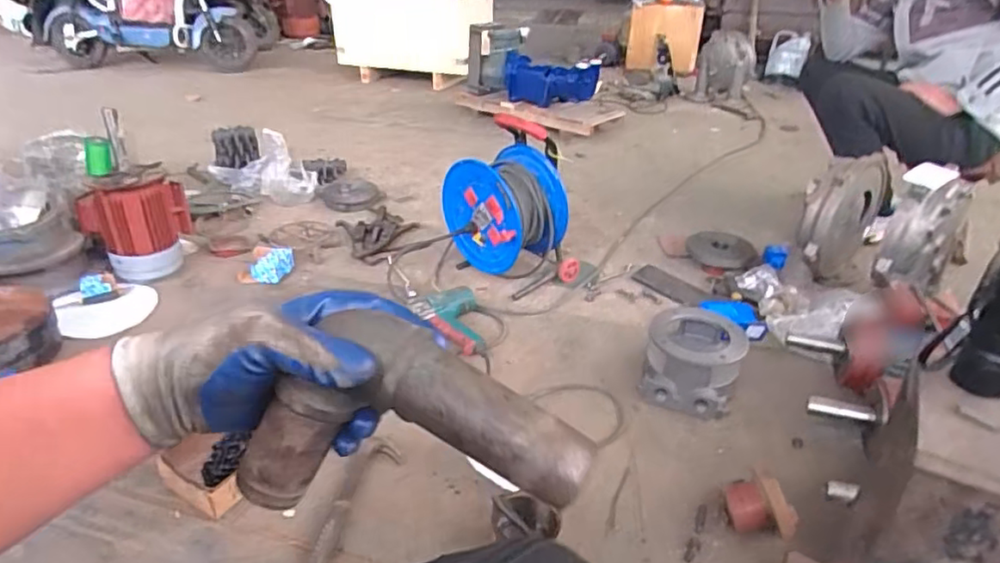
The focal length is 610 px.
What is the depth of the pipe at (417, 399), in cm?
36.2
